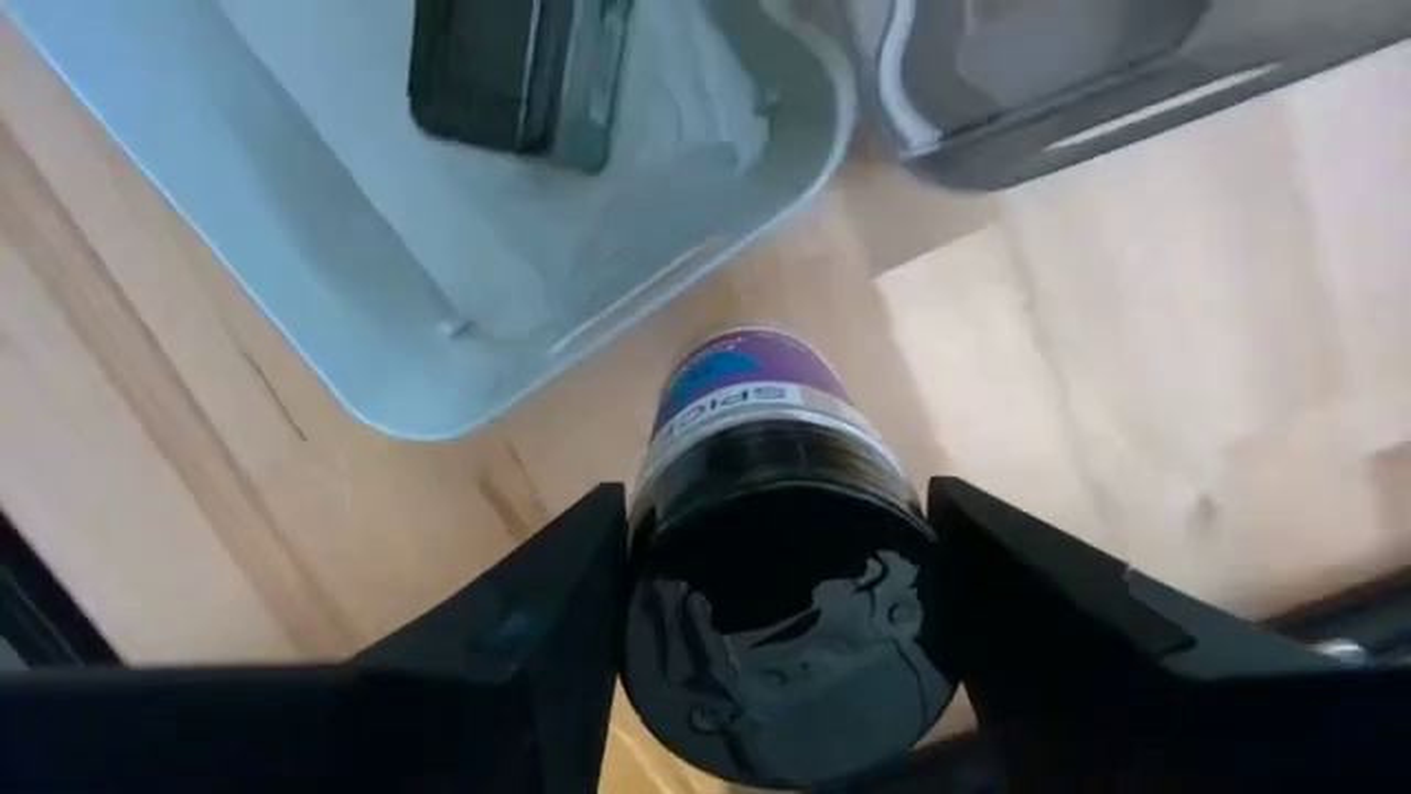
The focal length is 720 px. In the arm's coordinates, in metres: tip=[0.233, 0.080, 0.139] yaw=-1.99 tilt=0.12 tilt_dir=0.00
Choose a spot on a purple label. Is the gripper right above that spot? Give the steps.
Purple label: at (752, 353)
Going straight down, the gripper lands at: (770, 519)
Gap right in the picture ≈ -0.002 m
Gap up in the picture ≈ 0.020 m
Picture right, in the arm's axes = (cos(yaw), sin(yaw)) = (cos(-1.99), sin(-1.99)) = (-0.407, -0.913)
Picture up, in the arm's axes = (-sin(yaw), cos(yaw)) = (0.913, -0.407)
Move = gap right * picture right + gap up * picture up = -0.002 * (-0.407, -0.913) + 0.020 * (0.913, -0.407) = (0.019, -0.006) m
Target = tip + move = (0.233, 0.080) + (0.019, -0.006) = (0.252, 0.074) m
Distance to move = sqrt(0.019^2 + (-0.006)^2) = 0.01992 m
Lined up (within 0.02 m)? 0.01992 < 0.02, so yes
